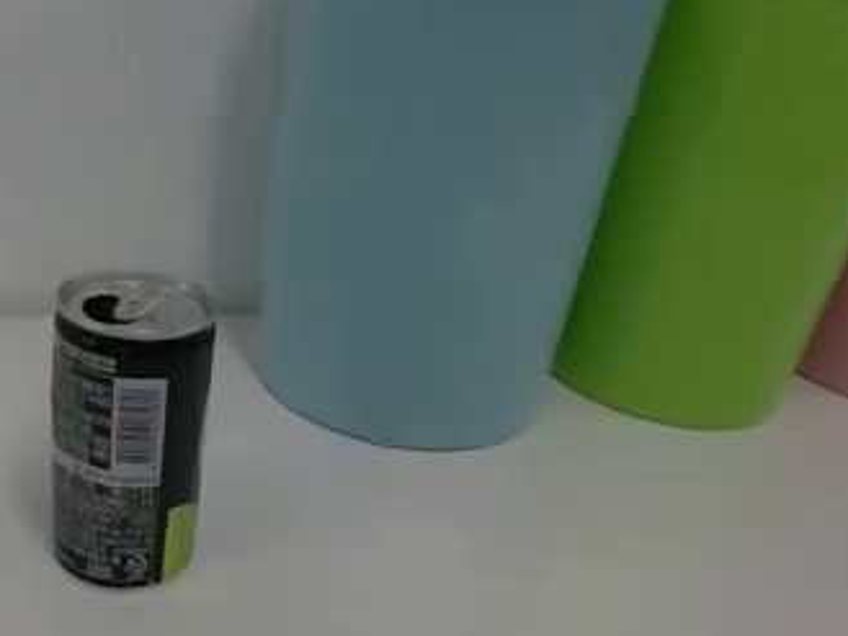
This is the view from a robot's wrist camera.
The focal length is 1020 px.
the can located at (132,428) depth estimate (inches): 12.9
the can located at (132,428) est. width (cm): 5.0
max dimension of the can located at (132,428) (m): 0.111
